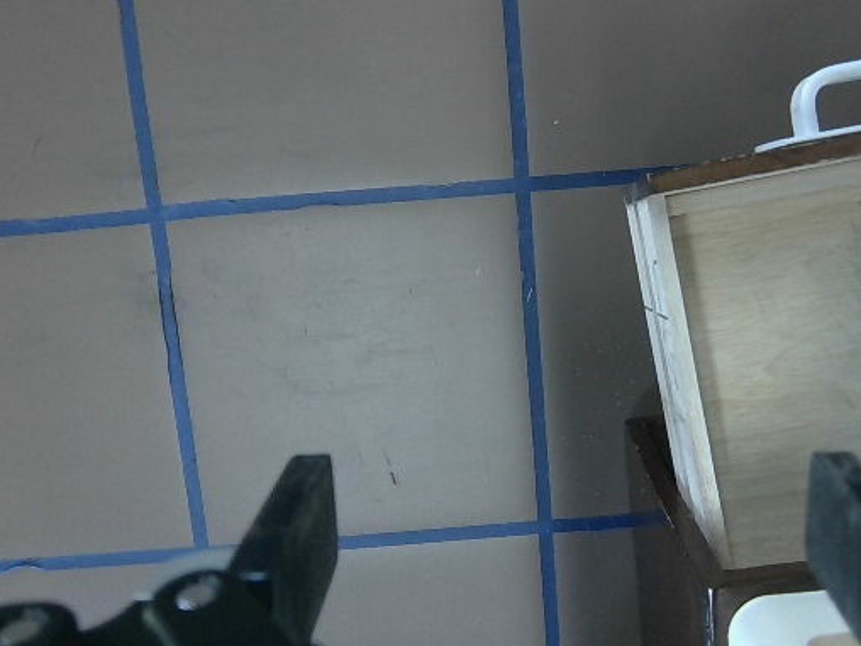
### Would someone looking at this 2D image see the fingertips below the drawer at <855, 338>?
Yes.

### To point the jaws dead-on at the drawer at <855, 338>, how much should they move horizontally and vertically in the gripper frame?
The gripper should go 15.9 cm right and 4.8 cm down.

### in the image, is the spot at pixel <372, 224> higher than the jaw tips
Yes.

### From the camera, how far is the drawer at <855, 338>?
It's roughly 40.9 cm from the lens.

